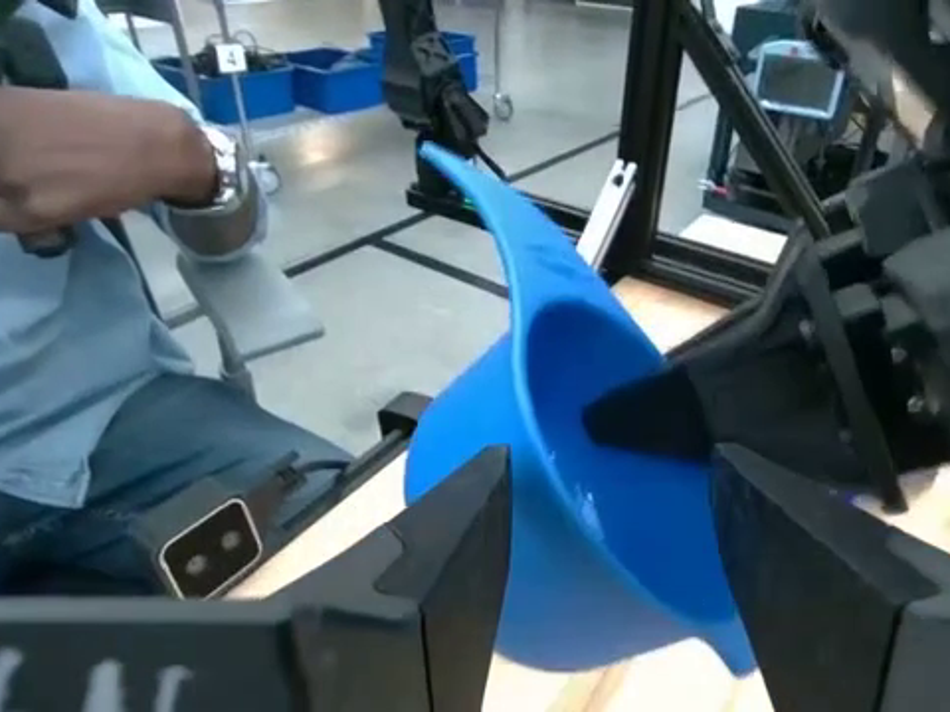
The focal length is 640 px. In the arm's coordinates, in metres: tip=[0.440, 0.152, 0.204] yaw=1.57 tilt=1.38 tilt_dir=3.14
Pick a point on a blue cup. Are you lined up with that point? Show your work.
Blue cup: at (616, 592)
Going straight down, the gripper lands at: (596, 626)
Error right in the image: about 0.002 m
Error up in the image: about -0.008 m, after correcting for the viewing angle (in raw pixels, the point is above the landing spot)
Image right, in the arm's axes = (cos(yaw), sin(yaw)) = (cos(1.57), sin(1.57)) = (0.001, 1.000)
Image up, in the arm's axes = (-sin(yaw), cos(yaw)) = (-1.000, 0.001)
Move = error right * image right + error up * image up = 0.002 * (0.001, 1.000) + (-0.008) * (-1.000, 0.001) = (0.008, 0.002) m
New position = tip + move = (0.440, 0.152) + (0.008, 0.002) = (0.448, 0.154) m
Distance to move = sqrt(0.008^2 + 0.002^2) = 0.008 m
Lined up (within 0.02 m)? 0.008 < 0.02, so yes
